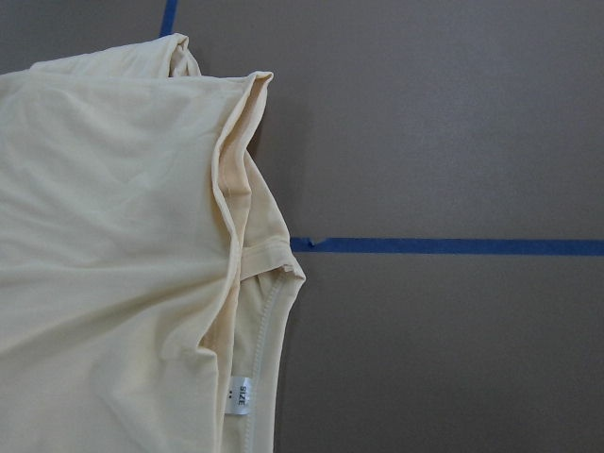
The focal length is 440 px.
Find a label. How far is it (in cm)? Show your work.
Location: (240, 389)
Edge pixels: (237, 414), (240, 377)
Size in pixels = √((240 - 237)² + (414 - 377)²) = 37 px
Real size ≈ 2.1 cm
Depth = focal length · real size / size in pixels = 440 · 2.1 / 37 = 25.0 cm
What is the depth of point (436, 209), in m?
0.283
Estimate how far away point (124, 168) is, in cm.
30.7
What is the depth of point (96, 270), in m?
0.272
